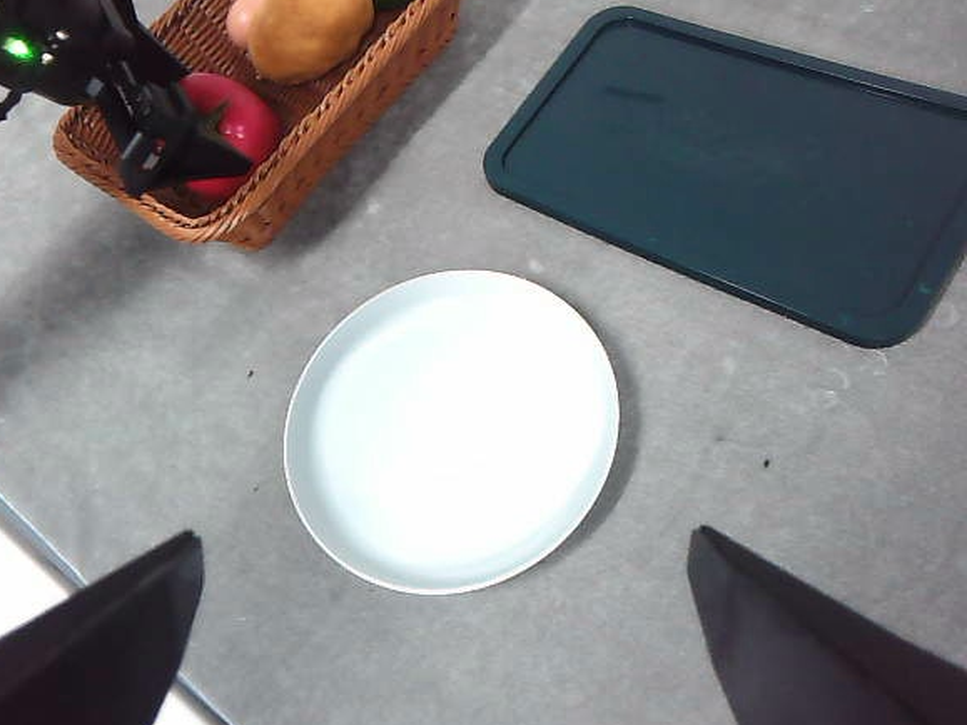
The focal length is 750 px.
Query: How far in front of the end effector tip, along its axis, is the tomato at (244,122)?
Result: Roughly 415 millimetres.
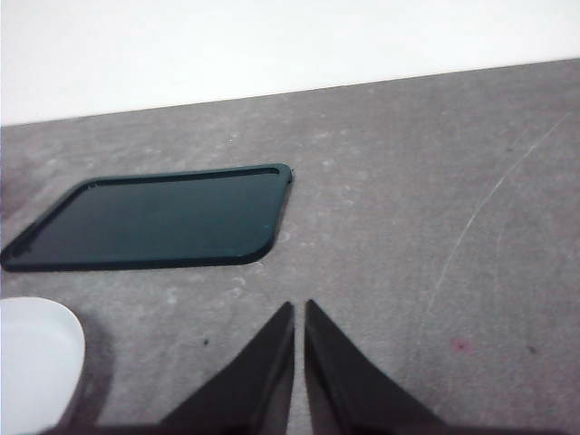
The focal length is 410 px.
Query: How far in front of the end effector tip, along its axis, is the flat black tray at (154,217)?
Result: Roughly 280 millimetres.
